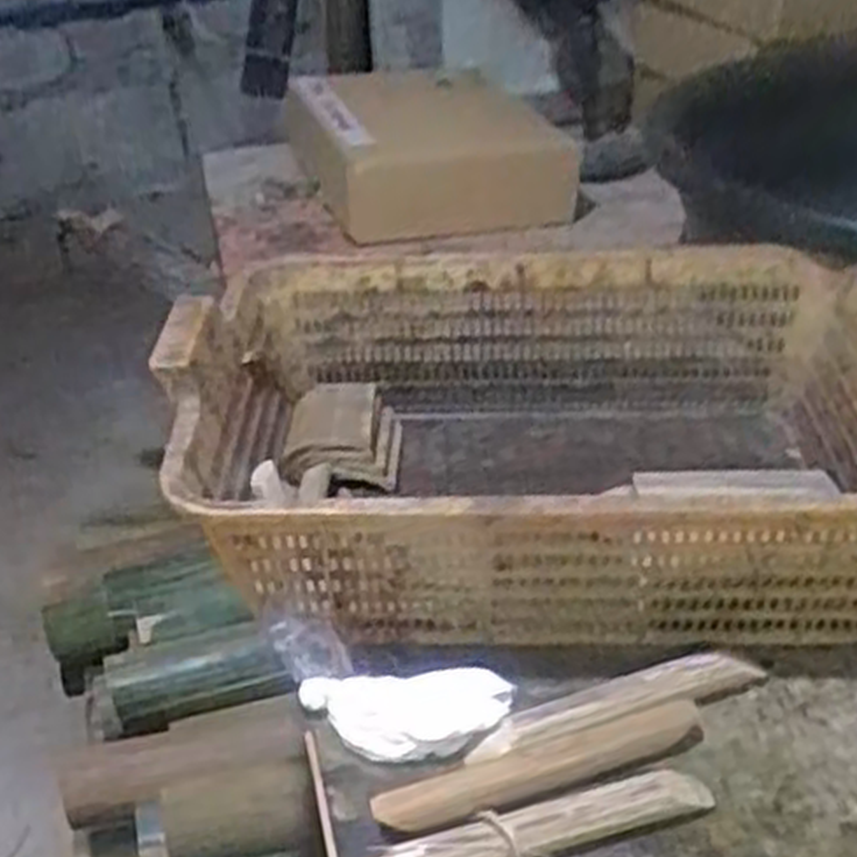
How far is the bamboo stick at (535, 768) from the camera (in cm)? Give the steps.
Endpoints: (377, 820), (700, 721)
Physical span ≈ 15.2 cm
Apparent span = √((700 - 377)² + (820 - 721)²) = 338 px
Focal length ≈ 1200 px
Depth = focal length × physical span / apparent span = 1200 × 15.2 / 338 = 54.0 cm
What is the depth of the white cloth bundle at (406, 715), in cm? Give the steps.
Endpoints: (301, 706), (514, 694)
Physical span ≈ 10.0 cm
Apparent span = √((514 - 301)² + (706 - 694)²) = 213 px
Depth = focal length × physical span / apparent span = 1200 × 10.0 / 213 = 56.3 cm
